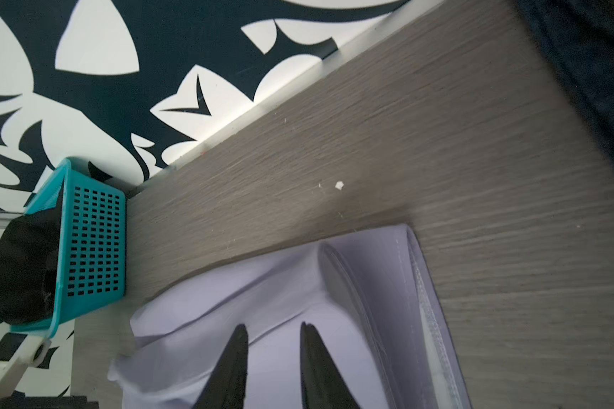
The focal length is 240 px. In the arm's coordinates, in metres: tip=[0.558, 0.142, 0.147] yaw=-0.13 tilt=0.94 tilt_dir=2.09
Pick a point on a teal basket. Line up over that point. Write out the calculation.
Teal basket: pixel (89, 283)
Spot straight below the gripper: (373, 296)
Gap right in the picture: about -0.426 m
Gap up in the picture: about -0.005 m (measured in the arm's xy plane; from this camera angle, the point appears above the landing spot)
Picture right, in the arm's axes = (cos(yaw), sin(yaw)) = (cos(-0.13), sin(-0.13)) = (0.992, -0.130)
Picture up, in the arm's axes = (-sin(yaw), cos(yaw)) = (0.130, 0.992)
Move = gap right * picture right + gap up * picture up = -0.426 * (0.992, -0.130) + (-0.005) * (0.130, 0.992) = (-0.423, 0.050) m
New position = tip + move = (0.558, 0.142) + (-0.423, 0.050) = (0.135, 0.192) m
Length of the move = sqrt((-0.423)^2 + 0.050^2) = 0.426 m
Lined up before the move (within 0.02 m)? 0.426 >= 0.02, so no
